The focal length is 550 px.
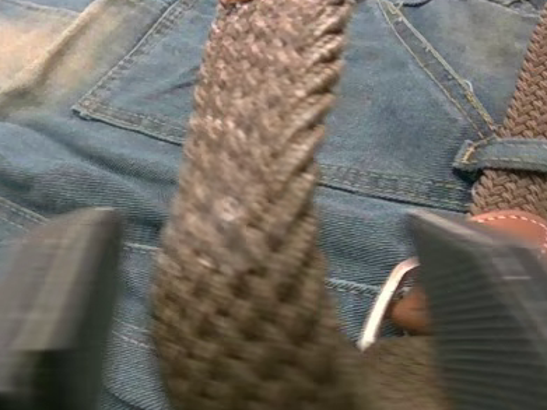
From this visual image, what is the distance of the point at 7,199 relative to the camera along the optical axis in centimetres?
25.2

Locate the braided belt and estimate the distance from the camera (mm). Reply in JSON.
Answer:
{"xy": [259, 238], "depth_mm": 73}

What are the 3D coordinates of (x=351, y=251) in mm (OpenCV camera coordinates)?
(30, 18, 222)

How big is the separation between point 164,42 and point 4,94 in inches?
4.01

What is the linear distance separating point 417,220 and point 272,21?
0.140 feet

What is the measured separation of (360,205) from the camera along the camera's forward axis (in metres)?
0.24

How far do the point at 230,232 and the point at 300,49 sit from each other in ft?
0.10

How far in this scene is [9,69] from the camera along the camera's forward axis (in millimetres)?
349

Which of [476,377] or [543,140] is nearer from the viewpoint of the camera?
[476,377]

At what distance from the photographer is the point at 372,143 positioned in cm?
26.5

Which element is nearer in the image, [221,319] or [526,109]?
[221,319]

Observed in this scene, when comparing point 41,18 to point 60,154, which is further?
point 41,18

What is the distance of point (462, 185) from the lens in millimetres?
239

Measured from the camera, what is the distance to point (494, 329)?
0.07 m

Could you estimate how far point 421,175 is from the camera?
0.810 ft

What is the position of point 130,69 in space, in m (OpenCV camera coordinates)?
(-0.087, -0.082, 0.332)

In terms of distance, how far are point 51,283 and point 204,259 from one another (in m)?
0.02

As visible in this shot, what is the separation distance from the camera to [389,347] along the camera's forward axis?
0.350 feet
